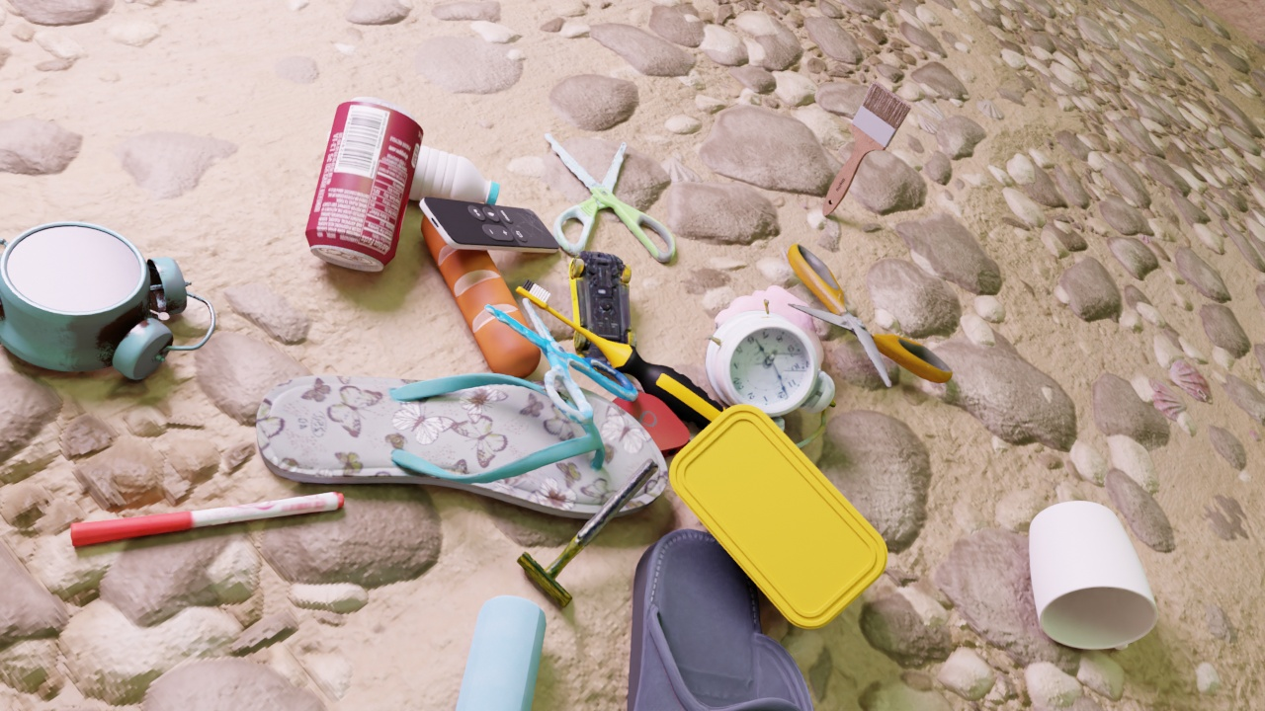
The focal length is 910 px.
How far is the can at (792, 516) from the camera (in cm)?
60.1
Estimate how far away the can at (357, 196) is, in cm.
65.4
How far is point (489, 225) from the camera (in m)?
0.696
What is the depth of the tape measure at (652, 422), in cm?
66.8
